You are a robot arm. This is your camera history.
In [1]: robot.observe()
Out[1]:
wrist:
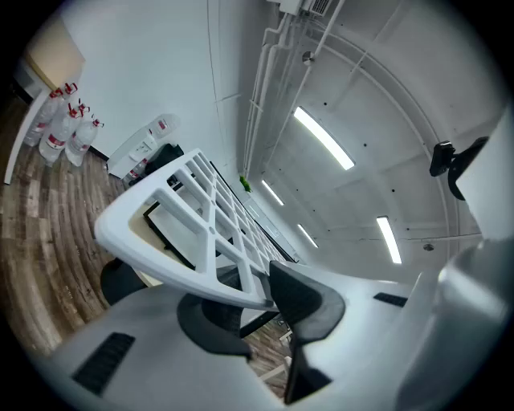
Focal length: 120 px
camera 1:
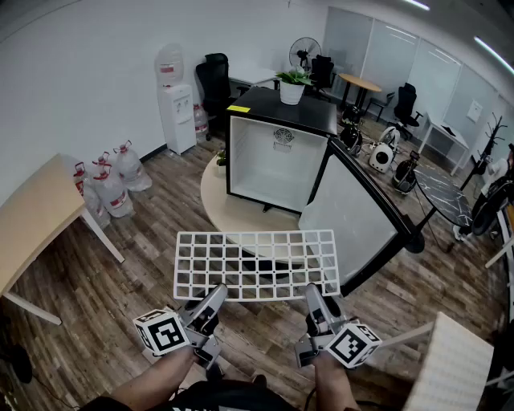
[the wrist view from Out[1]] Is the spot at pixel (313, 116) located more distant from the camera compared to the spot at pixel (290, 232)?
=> nope
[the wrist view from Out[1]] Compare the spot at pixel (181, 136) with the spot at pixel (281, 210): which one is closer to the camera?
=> spot at pixel (181, 136)
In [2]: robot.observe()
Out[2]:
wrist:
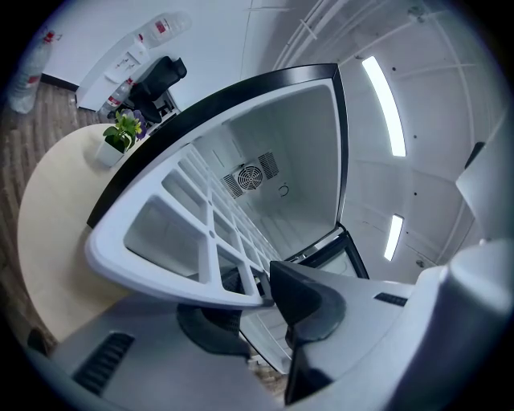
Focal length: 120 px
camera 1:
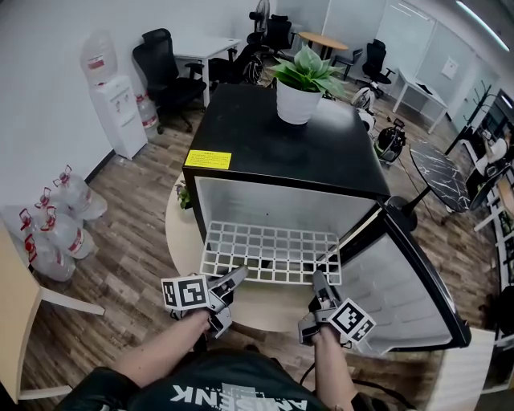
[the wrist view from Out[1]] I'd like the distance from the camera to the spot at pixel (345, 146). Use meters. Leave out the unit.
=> 2.13
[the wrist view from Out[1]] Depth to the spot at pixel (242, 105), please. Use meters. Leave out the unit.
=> 2.47
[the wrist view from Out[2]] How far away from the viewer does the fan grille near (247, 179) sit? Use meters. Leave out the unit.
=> 0.38
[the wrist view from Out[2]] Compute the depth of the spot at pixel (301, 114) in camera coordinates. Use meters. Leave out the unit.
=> 0.20
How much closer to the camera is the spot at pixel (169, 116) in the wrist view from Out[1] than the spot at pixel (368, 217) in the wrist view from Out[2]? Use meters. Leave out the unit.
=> 1.43
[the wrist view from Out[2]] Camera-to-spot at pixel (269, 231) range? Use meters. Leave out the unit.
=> 0.43
